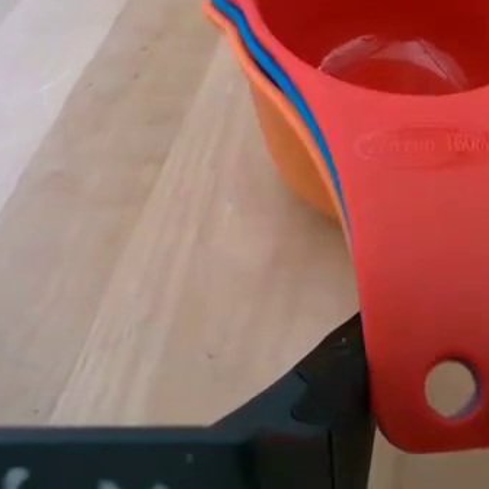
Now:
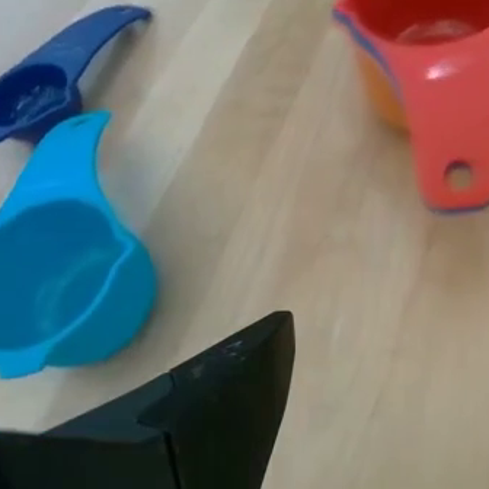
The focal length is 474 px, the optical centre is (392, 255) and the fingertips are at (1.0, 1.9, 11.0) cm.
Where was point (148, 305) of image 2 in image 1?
out of view
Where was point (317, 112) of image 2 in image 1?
[199, 194]
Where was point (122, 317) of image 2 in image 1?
out of view
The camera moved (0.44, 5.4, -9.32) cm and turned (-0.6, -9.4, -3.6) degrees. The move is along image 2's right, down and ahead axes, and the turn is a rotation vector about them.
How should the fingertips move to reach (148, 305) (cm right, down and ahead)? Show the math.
Match in image 1: out of view, so can't triangulate
Depth ≈ 21.1 cm
Right of the camera ≈ -11.0 cm
Down from the camera ≈ 2.3 cm
Offset = (right, down, depth) - fingertips = (-11.0, 2.3, 21.1) - (1.0, 1.9, 11.0) = (-12.0, 0.4, 10.1) cm
Between the fingers? no
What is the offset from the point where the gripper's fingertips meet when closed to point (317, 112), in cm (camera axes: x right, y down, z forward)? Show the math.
Match in image 1: (199, 194)
Lens distortion: small
Without the rotation = (199, 194) rotated by (0.6, 9.4, 3.6) degrees = (289, 183)
Disparity in y = 183 - 112 = 71 px
Pixels from centre = 183 - 255 = -72 px
Depth = (focal length × move down - pixels from centre × move ahead) / disparity = (474 × 5.4 - (-72) × (-9.32)) / 71 = (2559.6 - 671.04) / 71 = 1888.56 / 71 = 26.6 cm
Right of the camera = (x - centre x) × depth / focal length = (317 - 392) × 26.6 / 474 = -4.2 cm
Down from the camera = (y - centre y) × depth / focal length = (112 - 255) × 26.6 / 474 = -8.0 cm
Offset = (right, down, depth) - fingertips = (-4.2, -8.0, 26.6) - (1.0, 1.9, 11.0) = (-5.2, -9.9, 15.6) cm
Between the fingers? no
